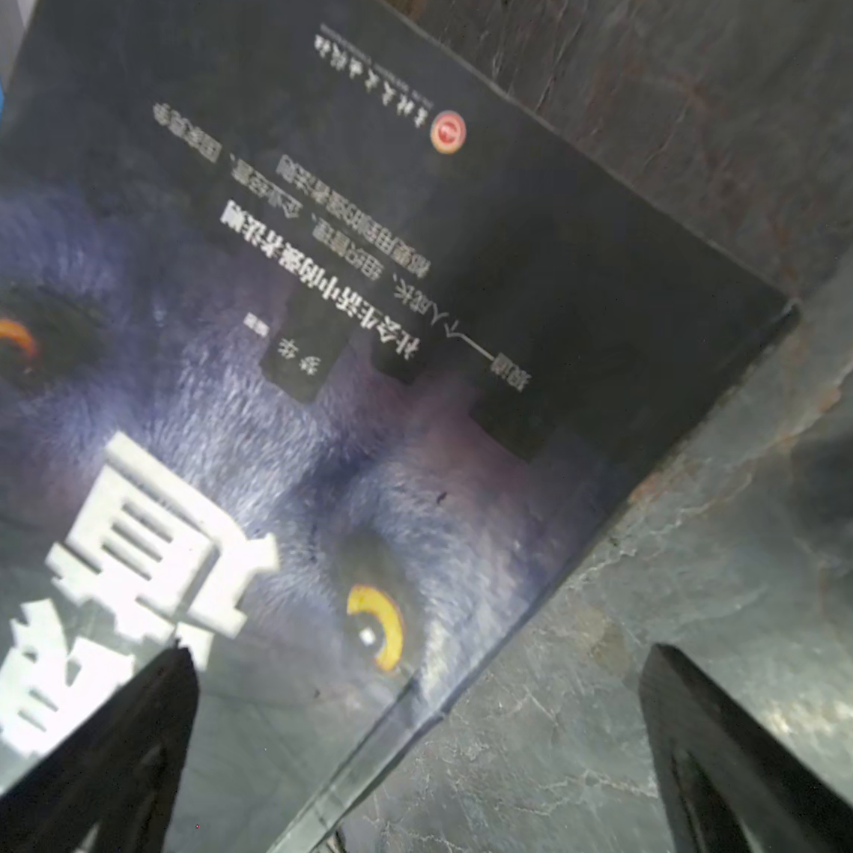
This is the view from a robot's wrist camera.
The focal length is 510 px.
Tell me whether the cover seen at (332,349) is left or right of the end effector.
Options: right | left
left
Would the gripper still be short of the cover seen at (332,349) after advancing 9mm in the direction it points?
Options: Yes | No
Yes
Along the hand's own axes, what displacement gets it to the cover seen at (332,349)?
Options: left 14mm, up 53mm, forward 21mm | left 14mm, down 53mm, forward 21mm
left 14mm, up 53mm, forward 21mm
